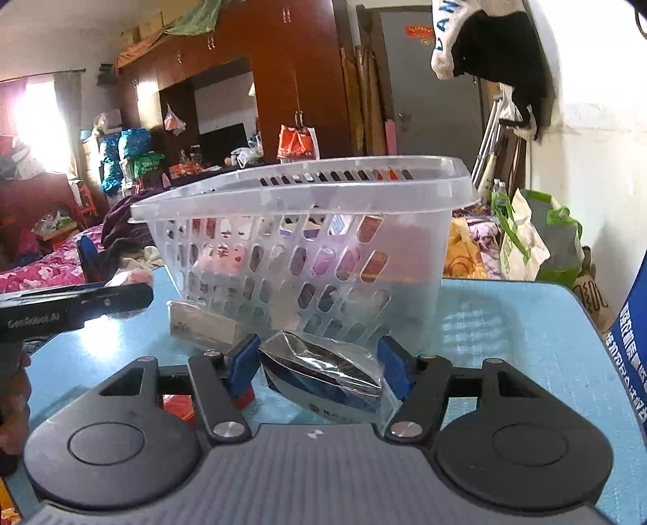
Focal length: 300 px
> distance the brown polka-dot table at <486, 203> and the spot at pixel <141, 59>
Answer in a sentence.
I don't see a brown polka-dot table.
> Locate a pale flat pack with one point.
<202, 323>
